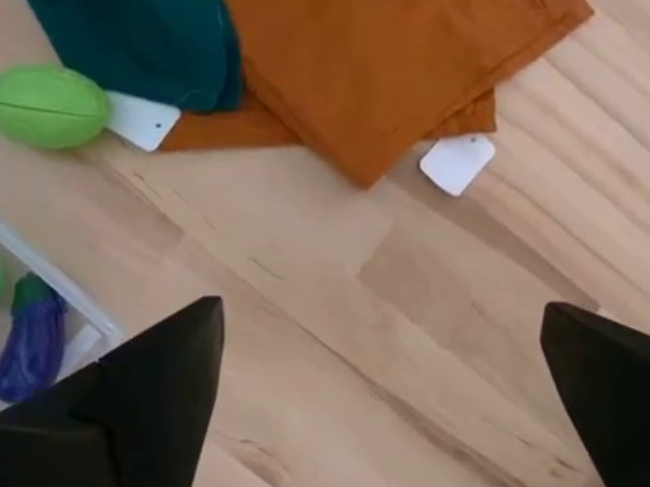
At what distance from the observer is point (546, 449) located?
35.2 cm

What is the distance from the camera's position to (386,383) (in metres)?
0.342

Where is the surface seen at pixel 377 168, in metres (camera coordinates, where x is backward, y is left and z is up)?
(-0.324, -0.033, 0.048)

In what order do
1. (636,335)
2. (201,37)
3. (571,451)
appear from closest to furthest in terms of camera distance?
(636,335), (201,37), (571,451)

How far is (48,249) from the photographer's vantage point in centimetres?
32.5

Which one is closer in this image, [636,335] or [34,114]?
[636,335]

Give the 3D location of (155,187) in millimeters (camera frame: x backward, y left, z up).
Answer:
(-333, 110, 37)

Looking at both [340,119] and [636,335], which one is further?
[340,119]

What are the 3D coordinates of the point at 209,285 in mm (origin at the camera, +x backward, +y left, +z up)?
(-333, 75, -27)

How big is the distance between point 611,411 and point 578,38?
364mm

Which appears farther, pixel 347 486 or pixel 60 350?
pixel 347 486

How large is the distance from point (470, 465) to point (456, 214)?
0.171 meters

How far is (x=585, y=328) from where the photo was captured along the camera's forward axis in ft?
0.304

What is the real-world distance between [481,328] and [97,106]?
285 millimetres

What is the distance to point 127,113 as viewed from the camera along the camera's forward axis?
12.97 inches

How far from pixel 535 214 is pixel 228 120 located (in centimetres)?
22.3

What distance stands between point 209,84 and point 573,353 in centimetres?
28.4

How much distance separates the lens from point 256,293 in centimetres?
33.6

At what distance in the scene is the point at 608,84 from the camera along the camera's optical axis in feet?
1.220

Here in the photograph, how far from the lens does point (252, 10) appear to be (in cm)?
33.0

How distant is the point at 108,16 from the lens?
1.066 ft

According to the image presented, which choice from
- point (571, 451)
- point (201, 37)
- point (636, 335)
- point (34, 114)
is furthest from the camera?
point (571, 451)
